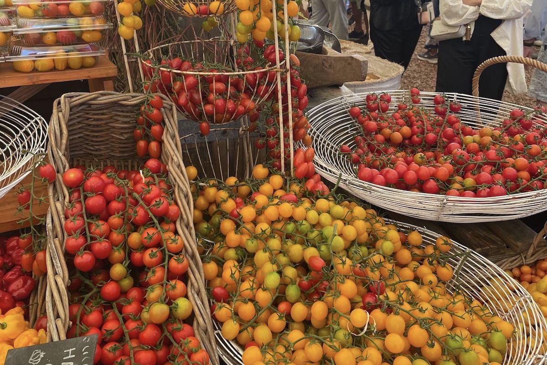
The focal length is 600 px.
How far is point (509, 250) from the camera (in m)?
2.55
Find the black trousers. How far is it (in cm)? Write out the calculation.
Pixel: (469, 60)
Edge pixels: (453, 92), (498, 19)
Apparent size = √((498 − 453)² + (92 − 19)²) = 86 px
Real size ≈ 51.3 cm
Depth = focal length × real size / apparent size = 600 × 51.3 / 86 = 357.9 cm
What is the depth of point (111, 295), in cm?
203.2
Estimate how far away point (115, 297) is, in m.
2.04
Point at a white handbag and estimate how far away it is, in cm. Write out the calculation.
Pixel: (448, 30)
Edge pixels: (431, 29), (470, 32)
Apparent size = √((470 − 431)² + (32 − 29)²) = 39 px
Real size ≈ 22.6 cm
Depth = focal length × real size / apparent size = 600 × 22.6 / 39 = 347.7 cm
